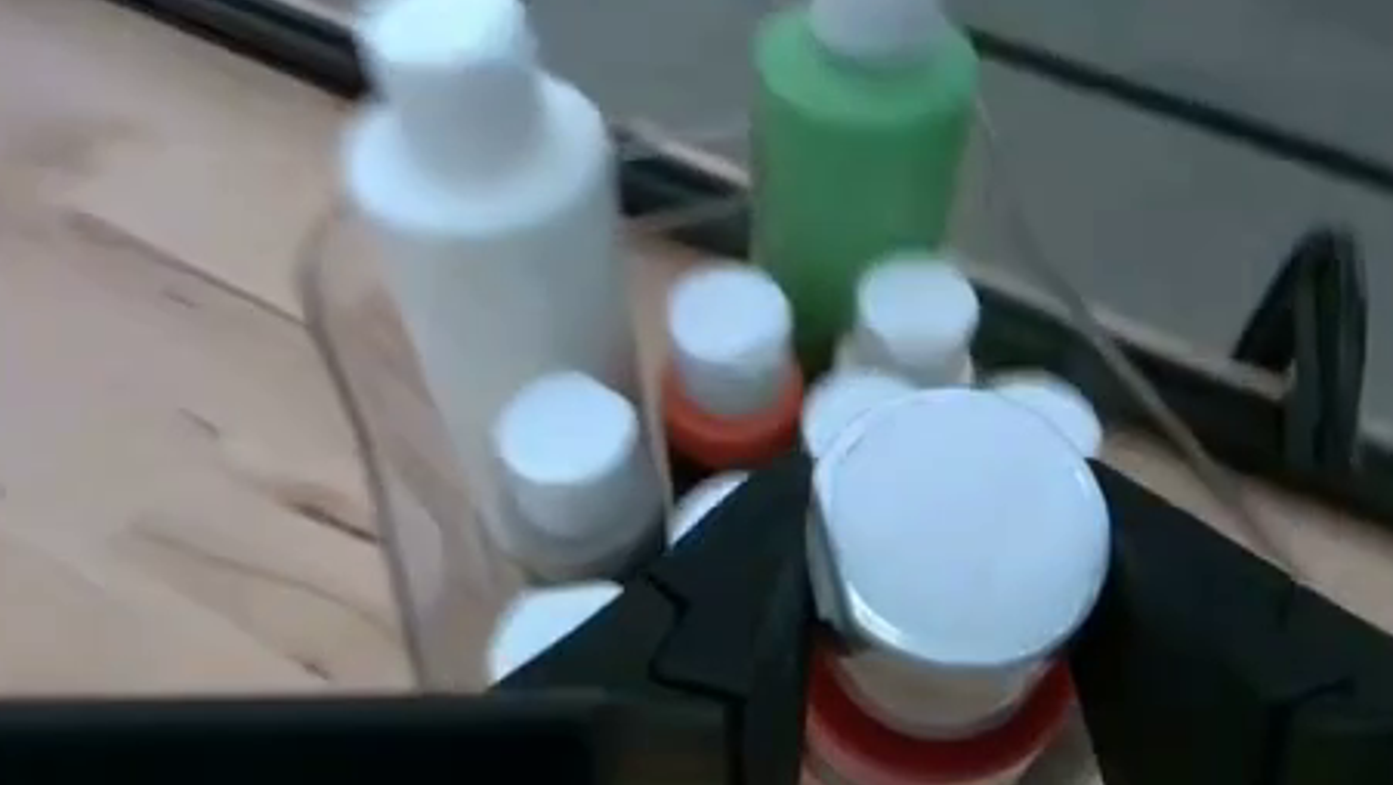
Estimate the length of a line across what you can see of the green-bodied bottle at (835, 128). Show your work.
Physical span: about 4.6 cm
Edges: (755, 128), (968, 128)
Span in pixels = 968 - 755 = 213 px
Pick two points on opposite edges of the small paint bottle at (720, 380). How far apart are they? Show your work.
Physical span: about 3.1 cm
Edges: (665, 380), (801, 380)
Span in pixels = 801 - 665 = 136 px
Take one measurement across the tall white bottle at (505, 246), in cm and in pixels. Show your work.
Physical span: about 4.7 cm
Edges: (392, 293), (615, 201)
Span in pixels = sqrt((615 - 392)^2 + (293 - 201)^2) = 241 px
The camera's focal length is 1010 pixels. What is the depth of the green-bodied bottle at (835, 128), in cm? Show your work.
Depth = focal length * physical span / span in pixels = 1010 * 4.6 / 213 = 21.8 cm
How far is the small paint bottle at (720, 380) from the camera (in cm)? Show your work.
Depth = focal length * physical span / span in pixels = 1010 * 3.1 / 136 = 23.0 cm
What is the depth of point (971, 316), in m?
0.222
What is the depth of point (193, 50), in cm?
42.2
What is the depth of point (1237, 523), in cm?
31.5
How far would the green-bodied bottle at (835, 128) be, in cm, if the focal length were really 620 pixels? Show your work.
Depth = focal length * physical span / span in pixels = 620 * 4.6 / 213 = 13.4 cm
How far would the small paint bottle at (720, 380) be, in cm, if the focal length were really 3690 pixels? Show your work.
Depth = focal length * physical span / span in pixels = 3690 * 3.1 / 136 = 84.1 cm
